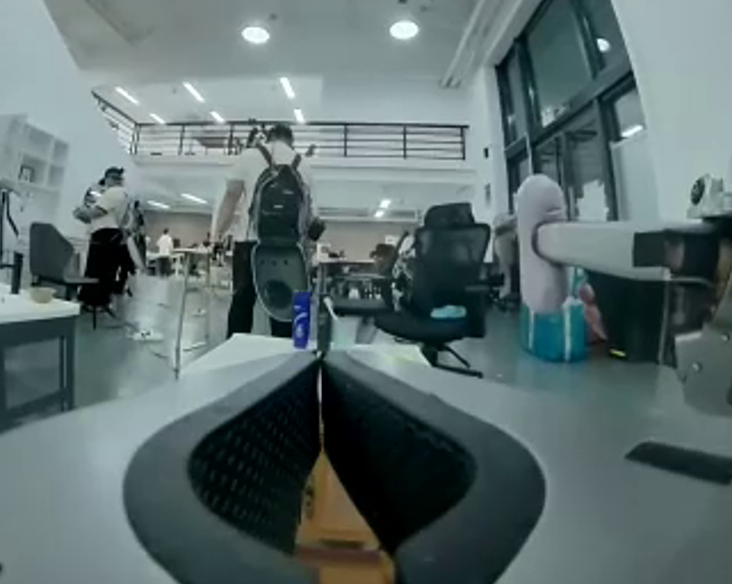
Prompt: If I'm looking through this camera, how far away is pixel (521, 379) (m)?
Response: 2.26 m

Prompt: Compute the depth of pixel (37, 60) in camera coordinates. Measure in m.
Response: 1.96 m

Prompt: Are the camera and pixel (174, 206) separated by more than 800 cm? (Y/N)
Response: N

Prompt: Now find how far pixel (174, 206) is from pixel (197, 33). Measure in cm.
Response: 365 cm

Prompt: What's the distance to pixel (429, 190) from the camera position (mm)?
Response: 6497 mm

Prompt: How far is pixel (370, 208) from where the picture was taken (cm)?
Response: 695 cm

